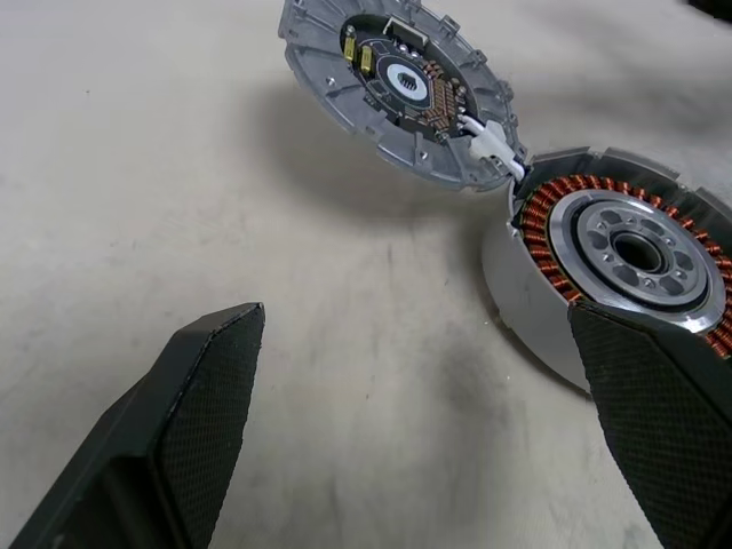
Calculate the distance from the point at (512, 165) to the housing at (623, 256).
4.2 cm

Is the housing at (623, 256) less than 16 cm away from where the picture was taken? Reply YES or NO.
YES

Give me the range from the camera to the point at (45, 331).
10.3 cm

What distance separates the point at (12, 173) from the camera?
12.7 cm

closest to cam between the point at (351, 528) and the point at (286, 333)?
the point at (351, 528)

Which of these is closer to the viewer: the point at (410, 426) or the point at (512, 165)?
the point at (410, 426)

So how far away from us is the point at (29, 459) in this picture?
8.7 cm

